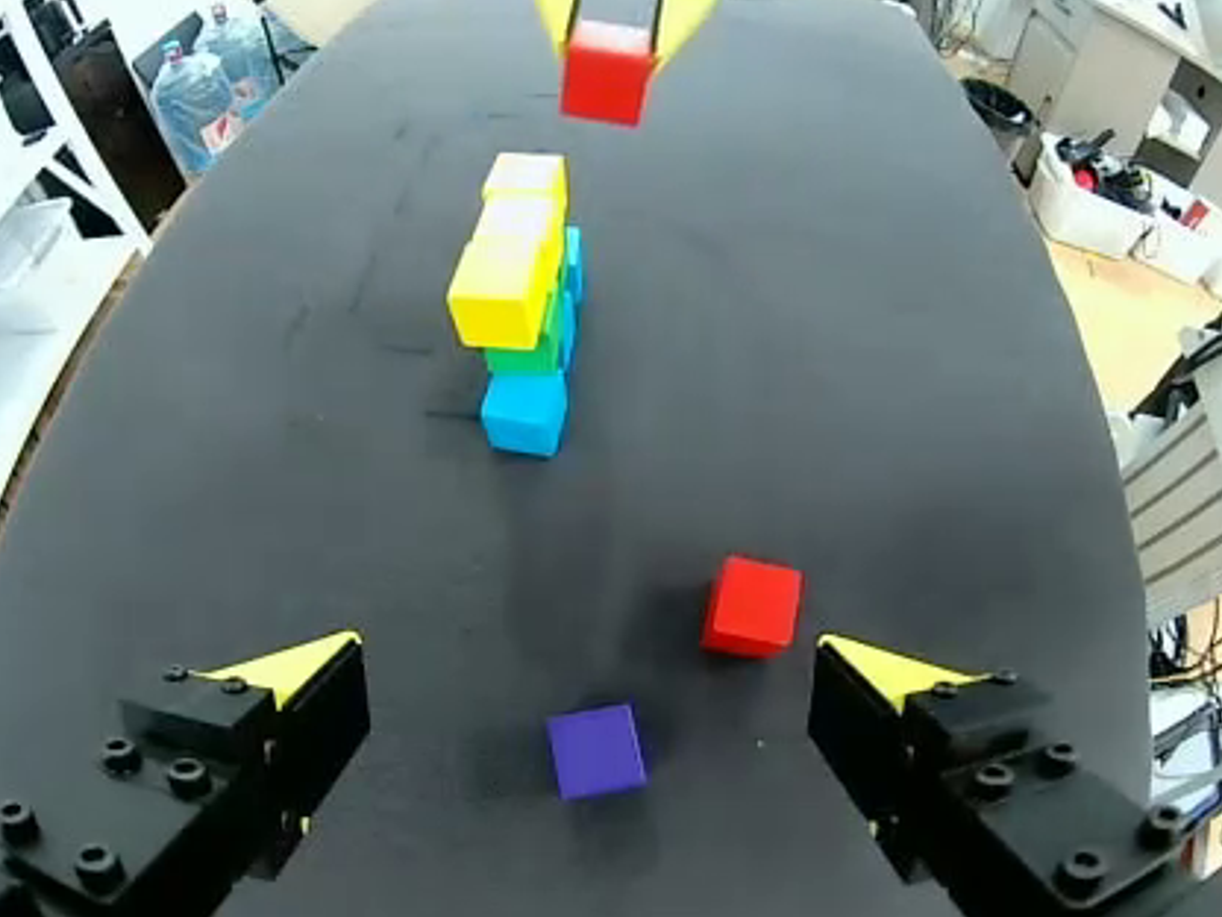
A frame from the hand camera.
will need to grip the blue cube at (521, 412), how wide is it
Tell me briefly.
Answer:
Maybe 3.6 centimetres.
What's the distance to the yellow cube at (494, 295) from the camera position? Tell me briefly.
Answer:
Around 21.9 centimetres.
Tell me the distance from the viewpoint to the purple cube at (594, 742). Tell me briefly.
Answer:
19.3 centimetres from the camera.
